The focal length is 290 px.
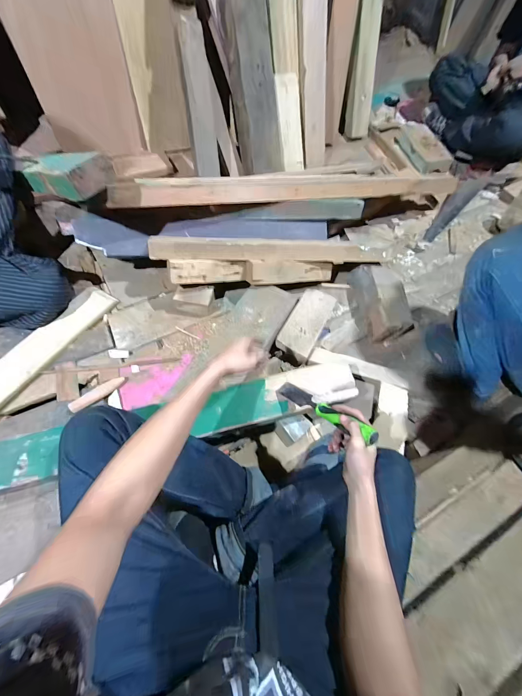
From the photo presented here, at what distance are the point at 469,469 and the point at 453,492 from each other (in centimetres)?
7.4

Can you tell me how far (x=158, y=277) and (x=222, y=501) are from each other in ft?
2.491

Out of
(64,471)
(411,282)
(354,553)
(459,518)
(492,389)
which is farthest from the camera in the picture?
(411,282)

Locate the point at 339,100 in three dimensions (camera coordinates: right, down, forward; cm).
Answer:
(38.8, -122.0, 141.3)

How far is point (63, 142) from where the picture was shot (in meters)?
1.227

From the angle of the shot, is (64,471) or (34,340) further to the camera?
(34,340)

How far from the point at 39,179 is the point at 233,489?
0.860 m

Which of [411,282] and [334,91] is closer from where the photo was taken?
[411,282]

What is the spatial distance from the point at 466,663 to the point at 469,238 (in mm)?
1368

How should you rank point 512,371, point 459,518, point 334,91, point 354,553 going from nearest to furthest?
point 354,553, point 459,518, point 512,371, point 334,91

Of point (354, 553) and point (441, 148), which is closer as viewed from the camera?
point (354, 553)

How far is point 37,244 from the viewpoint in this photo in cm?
102.8

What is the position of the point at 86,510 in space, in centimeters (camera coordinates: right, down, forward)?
(-18.3, 17.0, 30.0)

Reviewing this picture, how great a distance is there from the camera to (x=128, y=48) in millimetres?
1081

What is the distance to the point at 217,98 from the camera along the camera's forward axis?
108.9 cm

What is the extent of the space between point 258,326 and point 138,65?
118.1 cm

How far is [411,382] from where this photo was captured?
93.9 centimetres

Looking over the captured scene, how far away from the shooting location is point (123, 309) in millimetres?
935

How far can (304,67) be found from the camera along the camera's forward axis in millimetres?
1150

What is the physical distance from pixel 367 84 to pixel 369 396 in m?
1.561

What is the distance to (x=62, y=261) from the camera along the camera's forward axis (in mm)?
1055

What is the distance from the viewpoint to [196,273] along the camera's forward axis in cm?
84.7

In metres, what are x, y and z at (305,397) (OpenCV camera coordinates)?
(0.097, 0.107, 0.620)
